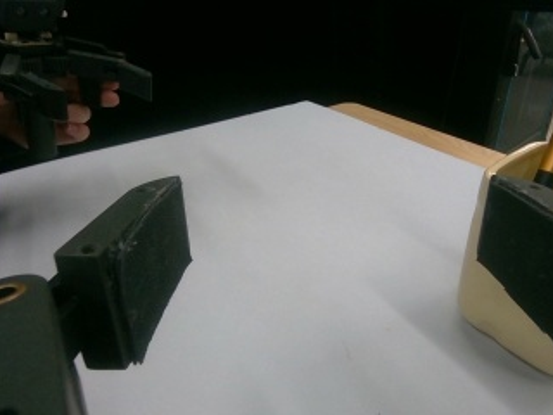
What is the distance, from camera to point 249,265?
32.4 centimetres

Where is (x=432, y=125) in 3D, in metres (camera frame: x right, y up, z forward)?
(0.609, 0.320, 1.414)

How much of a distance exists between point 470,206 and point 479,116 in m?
1.20

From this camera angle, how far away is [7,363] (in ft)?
0.17

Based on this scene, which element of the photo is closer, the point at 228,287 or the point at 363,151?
the point at 228,287

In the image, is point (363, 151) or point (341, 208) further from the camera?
point (363, 151)

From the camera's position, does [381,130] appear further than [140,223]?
Yes

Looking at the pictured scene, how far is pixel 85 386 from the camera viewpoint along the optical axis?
0.793 feet

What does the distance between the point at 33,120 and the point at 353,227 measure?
0.30 m

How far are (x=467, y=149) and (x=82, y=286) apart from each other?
22.02 inches

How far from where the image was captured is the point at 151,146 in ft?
1.89

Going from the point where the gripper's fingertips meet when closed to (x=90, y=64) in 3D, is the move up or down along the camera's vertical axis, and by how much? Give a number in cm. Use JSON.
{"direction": "up", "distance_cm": 13.1}

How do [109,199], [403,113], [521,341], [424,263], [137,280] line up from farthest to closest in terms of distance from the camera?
[403,113]
[109,199]
[424,263]
[521,341]
[137,280]

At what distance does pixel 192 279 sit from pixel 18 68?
0.672 feet

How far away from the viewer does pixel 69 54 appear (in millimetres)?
339

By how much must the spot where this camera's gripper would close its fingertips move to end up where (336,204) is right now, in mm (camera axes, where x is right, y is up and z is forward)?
(46, 9, 283)

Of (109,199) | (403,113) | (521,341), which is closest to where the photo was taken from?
(521,341)

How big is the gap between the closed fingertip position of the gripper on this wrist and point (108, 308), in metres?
0.07

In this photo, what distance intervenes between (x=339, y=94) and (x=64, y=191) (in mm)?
1091

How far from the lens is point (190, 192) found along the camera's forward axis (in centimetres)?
44.4

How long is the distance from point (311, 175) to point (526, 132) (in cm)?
178.0

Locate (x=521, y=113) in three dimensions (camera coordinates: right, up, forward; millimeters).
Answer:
(1109, 428, 1608)

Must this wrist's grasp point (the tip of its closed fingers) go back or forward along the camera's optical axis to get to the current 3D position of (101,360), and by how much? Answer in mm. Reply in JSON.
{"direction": "back", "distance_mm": 37}

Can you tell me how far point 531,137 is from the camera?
1813 mm

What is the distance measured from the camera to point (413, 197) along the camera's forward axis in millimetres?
392

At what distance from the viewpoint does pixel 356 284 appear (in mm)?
291

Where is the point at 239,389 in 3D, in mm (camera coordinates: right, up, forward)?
(-22, -109, 227)
